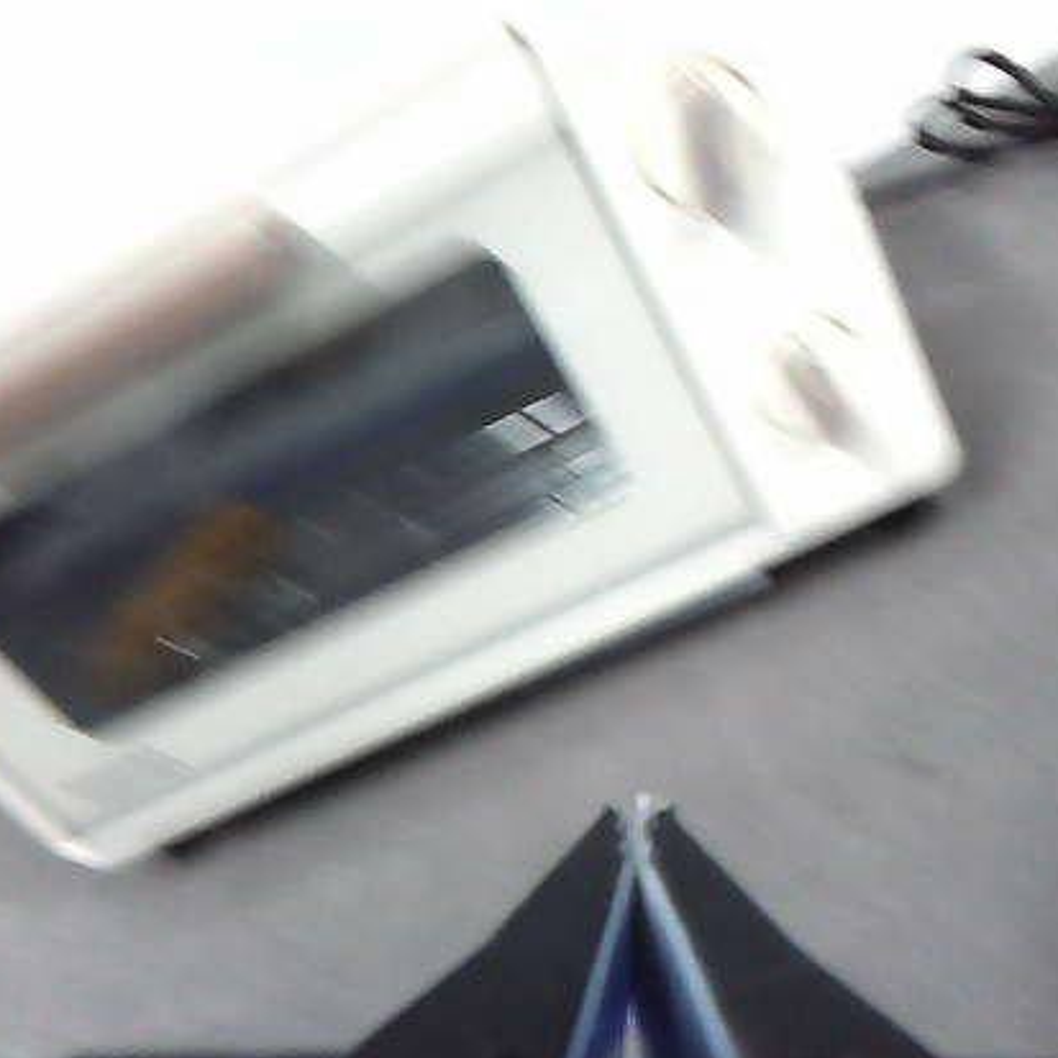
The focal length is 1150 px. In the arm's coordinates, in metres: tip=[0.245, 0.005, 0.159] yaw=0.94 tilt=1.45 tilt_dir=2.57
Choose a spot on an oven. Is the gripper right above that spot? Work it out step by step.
Oven: at (395, 439)
Where the gripper would land: below the picture
Gap right in the picture: about -0.087 m
Gap up in the picture: about 0.236 m
Picture right, in the arm's axes = (cos(yaw), sin(yaw)) = (cos(0.94), sin(0.94)) = (0.590, 0.808)
Picture up, in the arm's axes = (-sin(yaw), cos(yaw)) = (-0.808, 0.590)
Move = gap right * picture right + gap up * picture up = -0.087 * (0.590, 0.808) + 0.236 * (-0.808, 0.590) = (-0.242, 0.069) m
Goal = tip + move = (0.245, 0.005) + (-0.242, 0.069) = (0.003, 0.074) m
Length of the move = sqrt((-0.242)^2 + 0.069^2) = 0.252 m
Lined up (within 0.02 m)? 0.252 >= 0.02, so no
